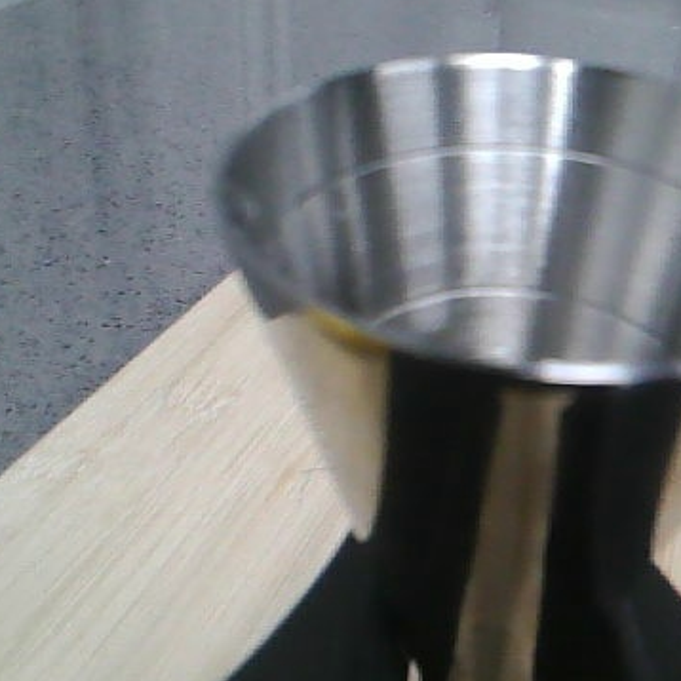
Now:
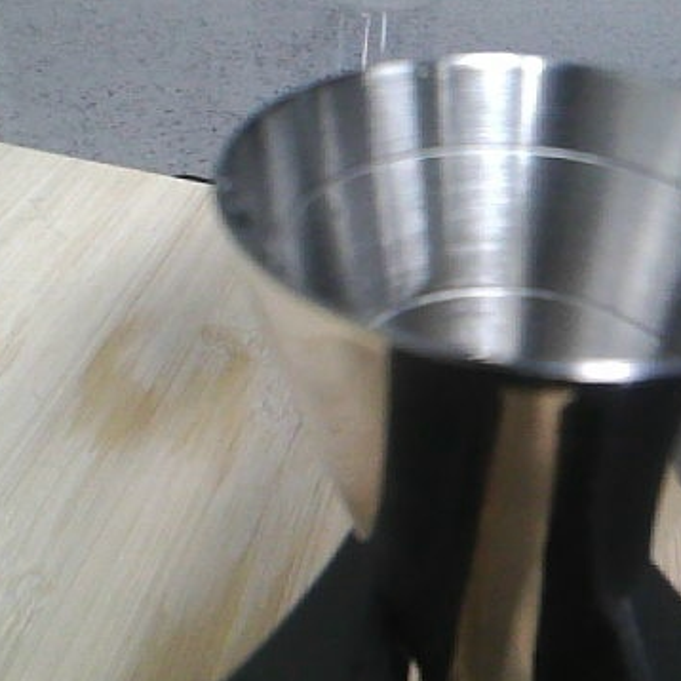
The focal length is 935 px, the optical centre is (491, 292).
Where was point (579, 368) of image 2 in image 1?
moved
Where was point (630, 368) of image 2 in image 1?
moved
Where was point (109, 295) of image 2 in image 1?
hidden
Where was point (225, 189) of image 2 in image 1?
on the gripper
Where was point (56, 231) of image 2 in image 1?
hidden
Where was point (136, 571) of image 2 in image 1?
hidden
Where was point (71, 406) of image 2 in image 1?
hidden
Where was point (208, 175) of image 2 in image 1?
hidden
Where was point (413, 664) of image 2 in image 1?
on the gripper
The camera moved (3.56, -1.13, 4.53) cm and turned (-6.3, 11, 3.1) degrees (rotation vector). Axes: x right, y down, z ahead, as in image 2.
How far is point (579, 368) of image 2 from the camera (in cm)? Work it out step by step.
Same point in image 1: it moved, so can't triangulate
Estimated depth ≈ 5.6 cm
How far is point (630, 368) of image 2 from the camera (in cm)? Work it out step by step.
Same point in image 1: it moved, so can't triangulate
Estimated depth ≈ 5.5 cm
